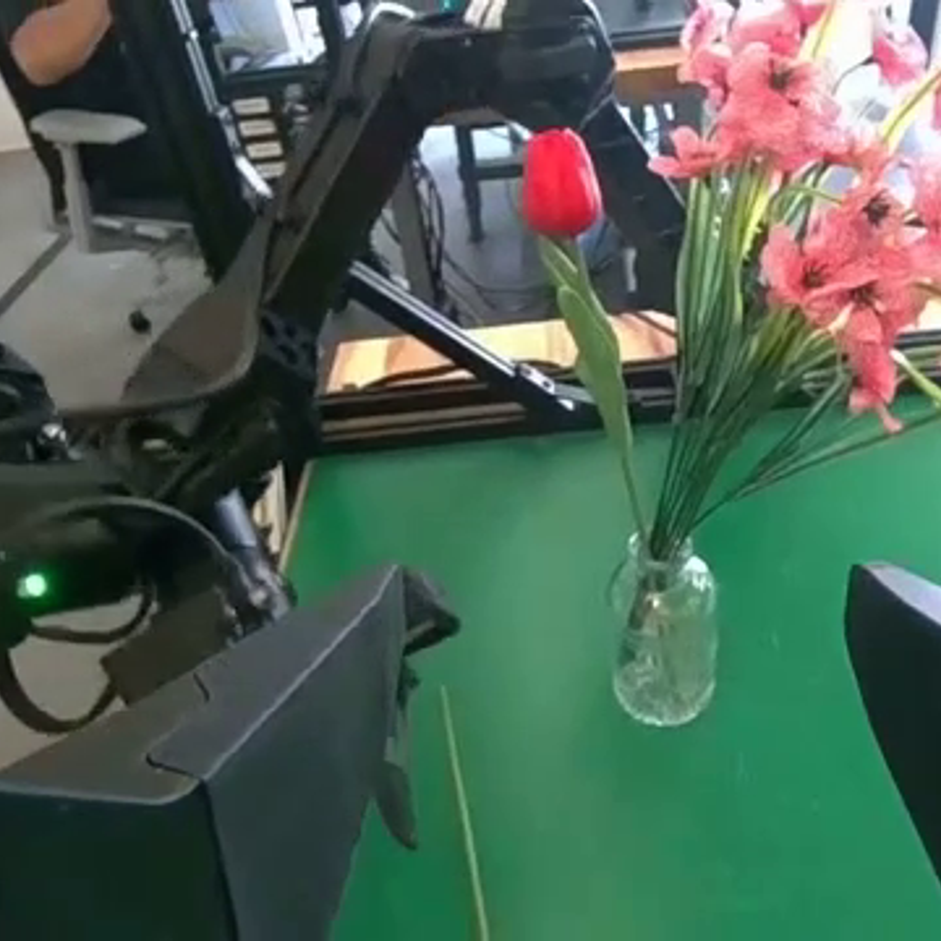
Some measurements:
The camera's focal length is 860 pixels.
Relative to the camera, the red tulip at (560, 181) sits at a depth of thirty-seven centimetres.
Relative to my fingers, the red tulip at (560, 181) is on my left.
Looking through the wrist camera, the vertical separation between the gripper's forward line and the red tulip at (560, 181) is four centimetres up.
